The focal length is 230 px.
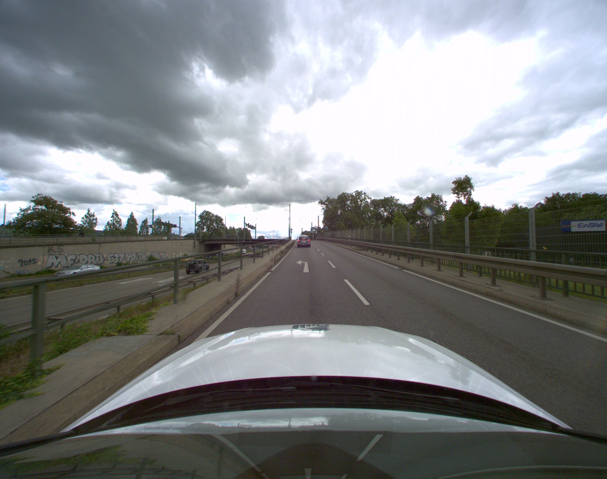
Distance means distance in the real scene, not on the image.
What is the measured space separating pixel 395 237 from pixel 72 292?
24212 millimetres

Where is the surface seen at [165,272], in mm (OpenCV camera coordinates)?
(-19099, 4551, 30526)

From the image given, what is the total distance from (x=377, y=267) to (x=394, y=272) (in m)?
1.52

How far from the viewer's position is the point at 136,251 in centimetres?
4646

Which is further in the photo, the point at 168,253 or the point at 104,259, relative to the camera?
the point at 168,253

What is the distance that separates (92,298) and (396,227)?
69.1ft

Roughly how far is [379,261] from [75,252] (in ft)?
144

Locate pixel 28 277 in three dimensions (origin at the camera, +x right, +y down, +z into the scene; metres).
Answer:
(-32.74, 4.56, 26.67)

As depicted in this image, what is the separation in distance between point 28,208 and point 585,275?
62180 mm

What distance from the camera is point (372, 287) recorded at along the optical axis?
696 centimetres

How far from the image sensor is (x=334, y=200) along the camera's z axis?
65330 millimetres

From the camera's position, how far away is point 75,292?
16276mm

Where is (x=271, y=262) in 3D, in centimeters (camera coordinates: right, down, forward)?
(-209, 135, 1291)

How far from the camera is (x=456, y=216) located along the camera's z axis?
35.0ft

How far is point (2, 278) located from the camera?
25.5 meters

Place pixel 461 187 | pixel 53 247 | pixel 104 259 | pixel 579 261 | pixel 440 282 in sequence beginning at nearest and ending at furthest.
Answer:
pixel 579 261 < pixel 440 282 < pixel 461 187 < pixel 53 247 < pixel 104 259

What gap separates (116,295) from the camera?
14.4 meters

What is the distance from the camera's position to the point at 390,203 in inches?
3149

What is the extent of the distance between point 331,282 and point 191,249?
73366 millimetres

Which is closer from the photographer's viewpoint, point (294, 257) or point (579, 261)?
point (579, 261)

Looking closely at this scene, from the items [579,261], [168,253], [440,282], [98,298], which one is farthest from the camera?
[168,253]

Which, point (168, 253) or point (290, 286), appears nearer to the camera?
point (290, 286)

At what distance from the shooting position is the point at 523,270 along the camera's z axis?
540 cm
